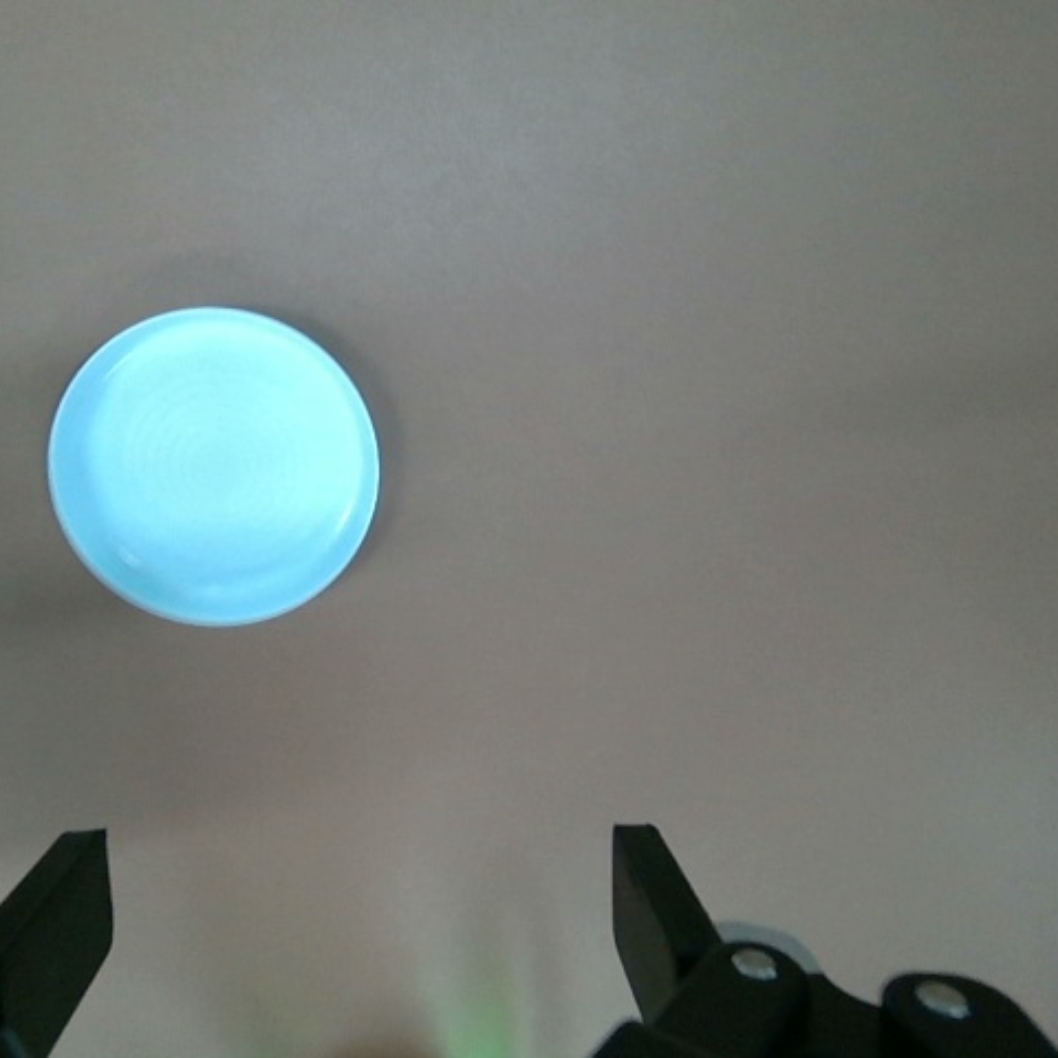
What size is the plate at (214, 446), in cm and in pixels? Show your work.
True span: about 18.7 cm
Opposite edges: (49, 467), (378, 467)
Span in the image = 378 - 49 = 329 px
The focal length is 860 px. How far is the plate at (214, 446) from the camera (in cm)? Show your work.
Depth = focal length * true span / span in the image = 860 * 18.7 / 329 = 48.9 cm
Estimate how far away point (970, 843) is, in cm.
66.5
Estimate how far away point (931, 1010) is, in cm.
9.3
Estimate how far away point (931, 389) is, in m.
0.542
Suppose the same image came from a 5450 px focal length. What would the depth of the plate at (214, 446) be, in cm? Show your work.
Depth = focal length * true span / span in the image = 5450 * 18.7 / 329 = 309.8 cm
